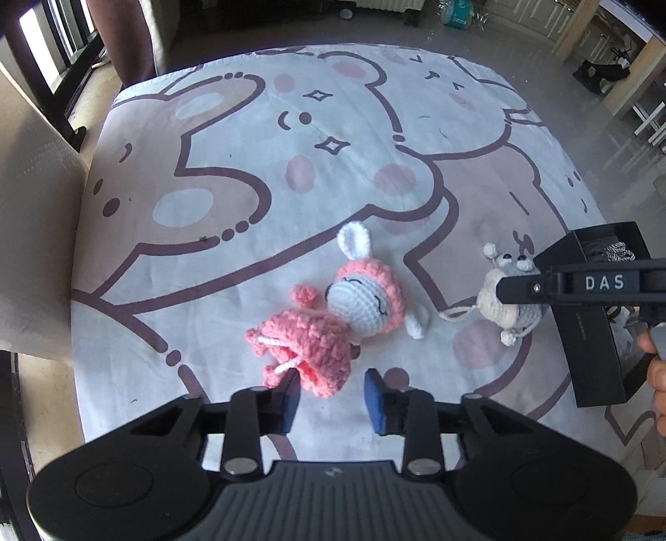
the black box at (590, 333)–the cartoon-print cloth at (249, 175) distance: 0.360 metres.
estimated 3D distance, the point at (260, 302) to the point at (475, 367): 0.183 metres.
farther item, the point at (391, 114) vs the cartoon-print cloth at (249, 175): The point at (391, 114).
lens-to-black box at (590, 333) distance: 0.213 metres.
